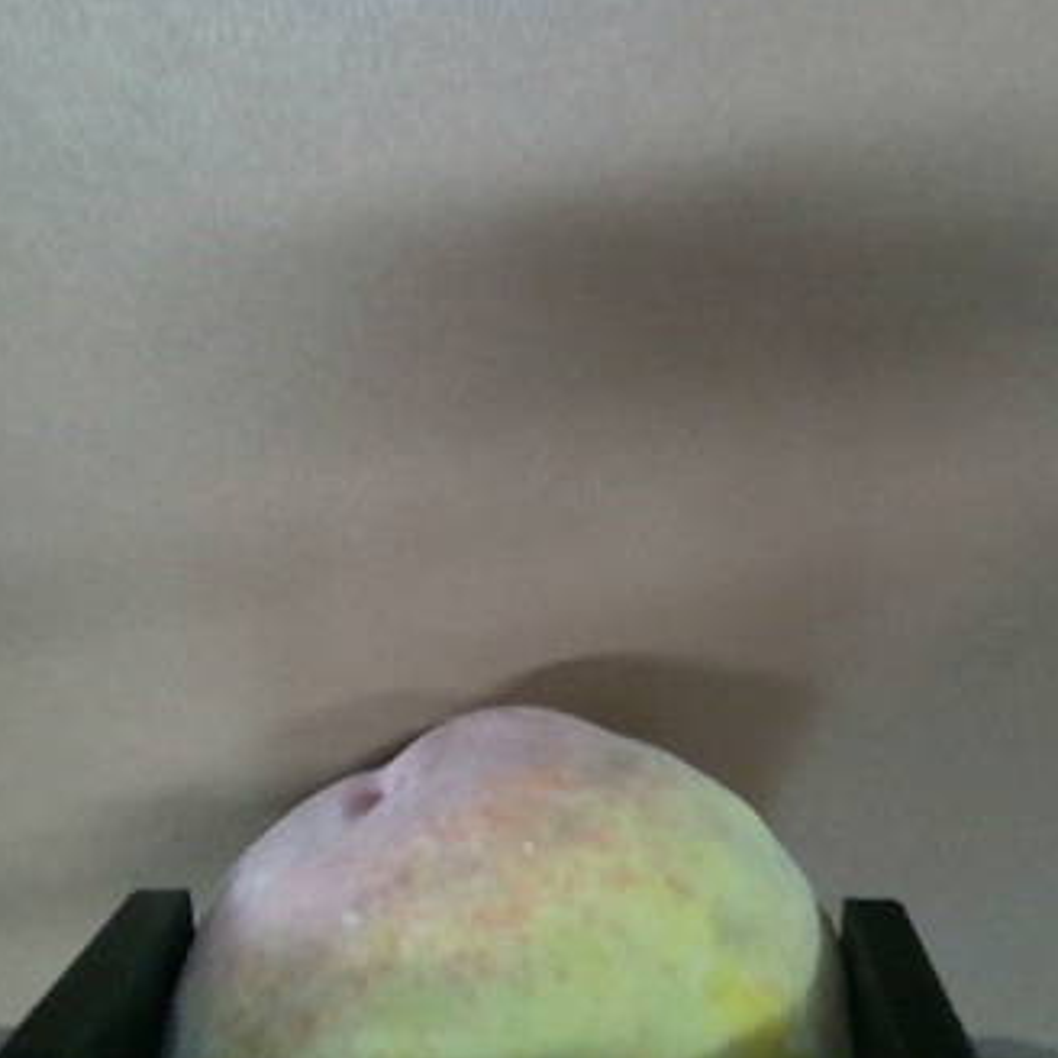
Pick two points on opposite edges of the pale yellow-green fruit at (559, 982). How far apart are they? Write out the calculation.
Physical span ≈ 7.0 cm
Opposite edges: (182, 982), (837, 982)
Apparent span = 837 - 182 = 655 px
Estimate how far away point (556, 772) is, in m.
0.14
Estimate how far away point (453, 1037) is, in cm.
11.8
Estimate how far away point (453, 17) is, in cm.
14.4
